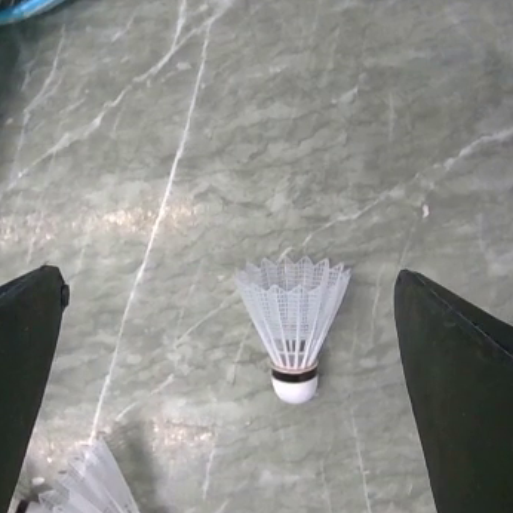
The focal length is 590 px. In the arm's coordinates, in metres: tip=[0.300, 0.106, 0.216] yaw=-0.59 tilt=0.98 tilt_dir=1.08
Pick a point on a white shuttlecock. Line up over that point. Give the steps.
White shuttlecock: at (291, 298)
Going straight down, the gripper lands at: (290, 273)
Offset right in the image ~ 0.001 m
Offset up in the image ~ -0.015 m
Image right, in the arm's axes = (cos(yaw), sin(yaw)) = (cos(-0.59), sin(-0.59)) = (0.831, -0.556)
Image up, in the arm's axes = (-sin(yaw), cos(yaw)) = (0.556, 0.831)
Move = offset right * image right + offset up * image up = 0.001 * (0.831, -0.556) + (-0.015) * (0.556, 0.831) = (-0.008, -0.013) m
New position = tip + move = (0.300, 0.106) + (-0.008, -0.013) = (0.292, 0.093) m
Length of the move = sqrt((-0.008)**2 + (-0.013)**2) = 0.015 m
Lined up already (within 0.02 m)? 0.015 < 0.02, so yes
